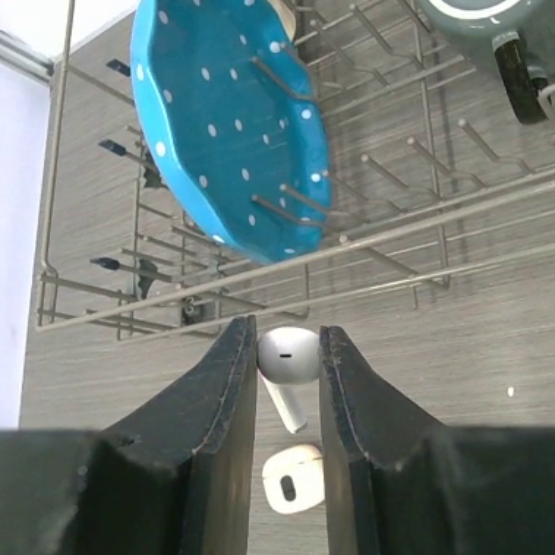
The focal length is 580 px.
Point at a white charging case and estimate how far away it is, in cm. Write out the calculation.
Pixel: (293, 476)
Edges: (291, 447), (295, 513)
Apparent size = √((295 - 291)² + (513 - 447)²) = 66 px
Real size ≈ 4.6 cm
Depth = focal length × real size / apparent size = 580 × 4.6 / 66 = 40.4 cm
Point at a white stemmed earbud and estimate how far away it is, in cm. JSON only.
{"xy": [287, 349], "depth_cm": 14.3}
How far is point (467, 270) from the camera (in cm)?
39.4
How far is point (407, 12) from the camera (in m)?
0.439
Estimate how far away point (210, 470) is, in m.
0.068
